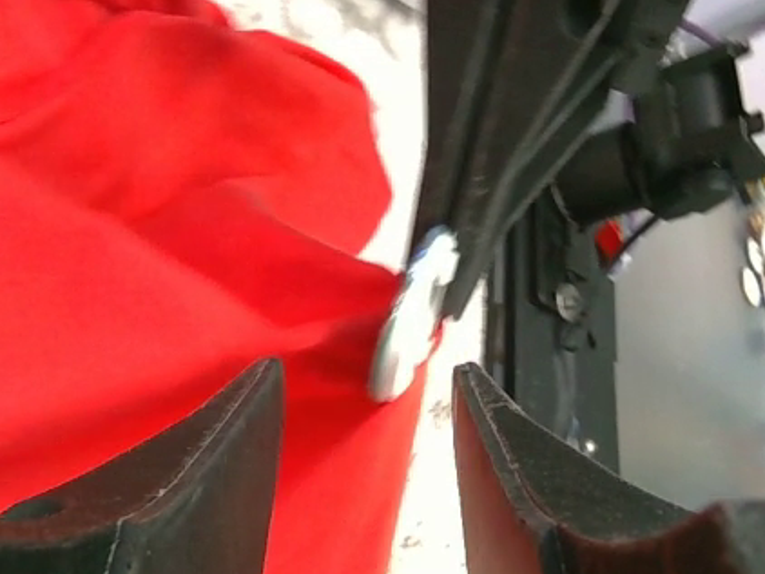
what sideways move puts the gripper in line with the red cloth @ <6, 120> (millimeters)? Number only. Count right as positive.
-123
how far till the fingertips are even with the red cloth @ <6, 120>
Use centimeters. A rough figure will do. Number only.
11
